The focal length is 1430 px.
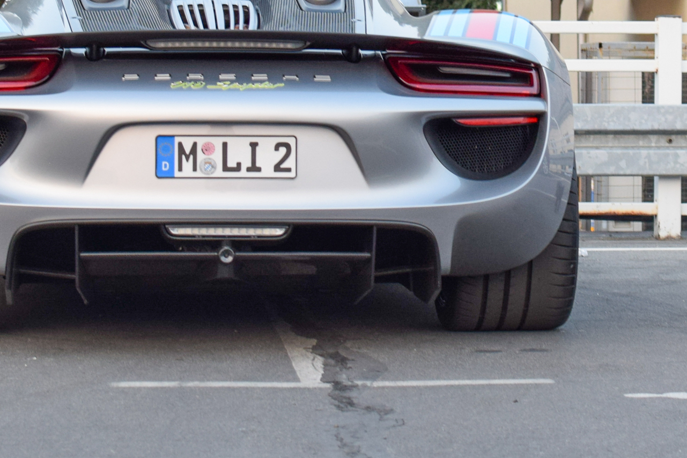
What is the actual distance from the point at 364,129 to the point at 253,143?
1.05 feet

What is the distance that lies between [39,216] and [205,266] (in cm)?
49

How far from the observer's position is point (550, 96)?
172 inches

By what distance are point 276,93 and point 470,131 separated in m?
0.61

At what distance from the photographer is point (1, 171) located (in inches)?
163

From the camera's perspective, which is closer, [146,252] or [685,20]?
[146,252]

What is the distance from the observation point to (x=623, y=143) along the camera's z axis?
794 centimetres

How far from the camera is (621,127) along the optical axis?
7.89 meters

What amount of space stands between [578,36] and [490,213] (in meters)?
13.7

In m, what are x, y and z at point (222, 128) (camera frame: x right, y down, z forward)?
(-0.34, -0.29, 4.09)

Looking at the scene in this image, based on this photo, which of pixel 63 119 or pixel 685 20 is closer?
pixel 63 119

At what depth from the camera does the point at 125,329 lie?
492cm

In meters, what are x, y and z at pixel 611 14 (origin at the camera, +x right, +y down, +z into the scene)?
(4.31, -3.44, 22.69)

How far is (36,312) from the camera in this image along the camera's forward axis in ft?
17.4

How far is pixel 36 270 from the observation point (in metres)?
4.30

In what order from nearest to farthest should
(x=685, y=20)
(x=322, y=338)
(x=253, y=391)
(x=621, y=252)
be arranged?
(x=253, y=391)
(x=322, y=338)
(x=621, y=252)
(x=685, y=20)

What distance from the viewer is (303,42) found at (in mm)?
4099

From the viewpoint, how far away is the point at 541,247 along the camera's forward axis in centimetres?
444

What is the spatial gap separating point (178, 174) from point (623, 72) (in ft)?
24.4

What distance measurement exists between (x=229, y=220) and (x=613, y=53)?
11639 mm

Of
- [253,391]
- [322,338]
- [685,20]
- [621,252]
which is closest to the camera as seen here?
[253,391]

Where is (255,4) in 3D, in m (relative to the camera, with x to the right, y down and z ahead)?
(-0.28, -0.72, 4.59)
